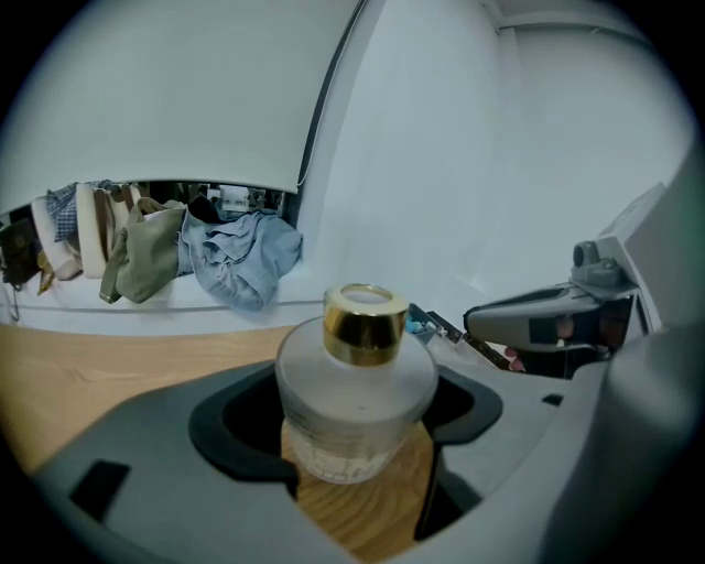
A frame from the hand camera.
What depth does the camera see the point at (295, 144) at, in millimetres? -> 461 millimetres
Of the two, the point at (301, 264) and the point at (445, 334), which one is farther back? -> The point at (445, 334)
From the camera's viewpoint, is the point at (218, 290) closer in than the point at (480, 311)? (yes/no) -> No
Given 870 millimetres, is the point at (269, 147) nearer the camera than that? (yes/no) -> Yes
